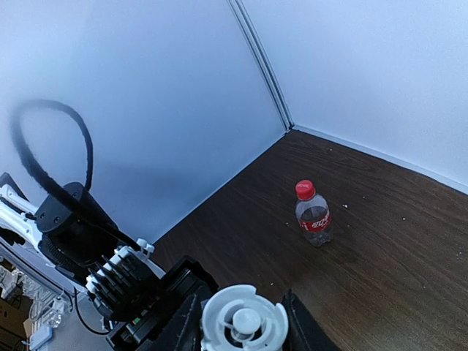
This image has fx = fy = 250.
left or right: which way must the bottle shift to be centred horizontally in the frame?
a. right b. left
b. left
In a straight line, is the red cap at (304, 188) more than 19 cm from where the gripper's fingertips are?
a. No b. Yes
b. Yes
